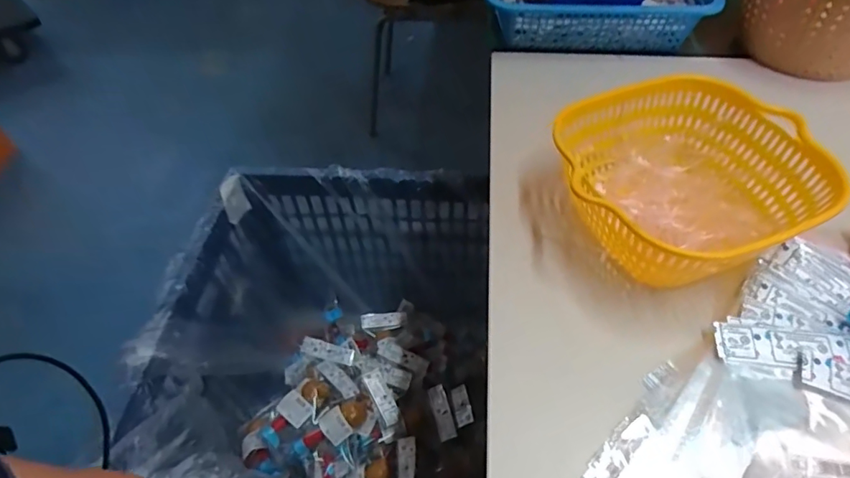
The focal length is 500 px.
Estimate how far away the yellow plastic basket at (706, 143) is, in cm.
42.8
